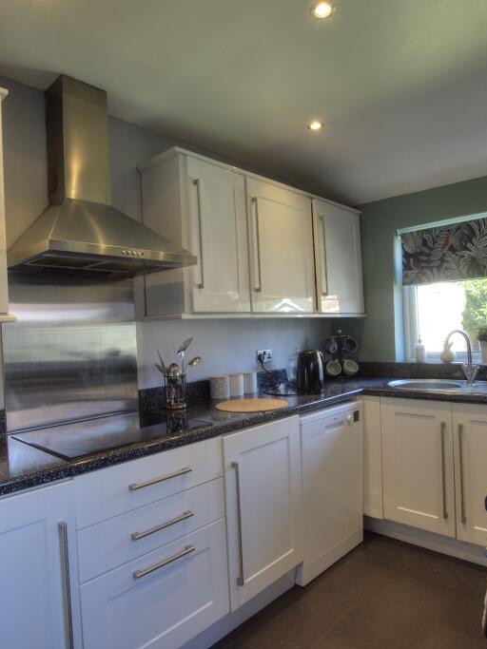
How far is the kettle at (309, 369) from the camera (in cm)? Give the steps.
Endpoints: (309, 349), (309, 395)
Actual size ≈ 27.3 cm
Apparent size = 395 − 349 = 46 px
Focal length ≈ 410 px
Depth = focal length × actual size ÷ apparent size = 410 × 27.3 ÷ 46 = 243.3 cm
